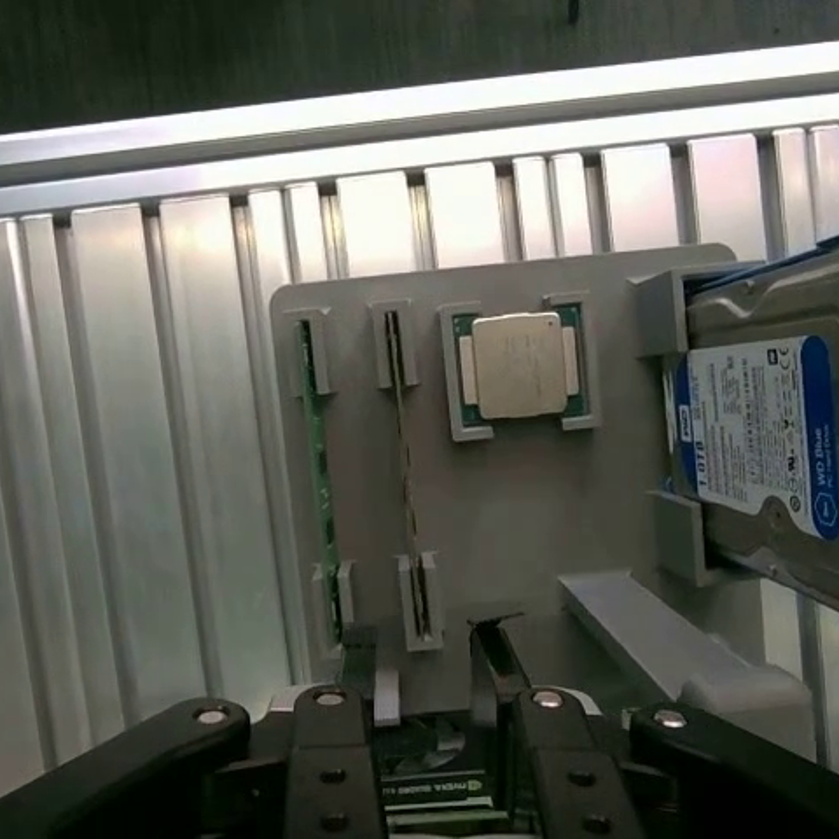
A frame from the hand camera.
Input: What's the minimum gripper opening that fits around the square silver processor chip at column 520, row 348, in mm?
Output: That'd be about 38 millimeters.
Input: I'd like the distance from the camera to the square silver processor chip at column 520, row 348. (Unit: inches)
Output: The depth is 11.4 inches.
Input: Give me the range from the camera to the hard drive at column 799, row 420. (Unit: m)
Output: The hard drive at column 799, row 420 sits about 0.204 meters away.
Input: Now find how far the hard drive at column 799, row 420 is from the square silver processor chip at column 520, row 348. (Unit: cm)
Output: Approximately 11.4 centimeters.
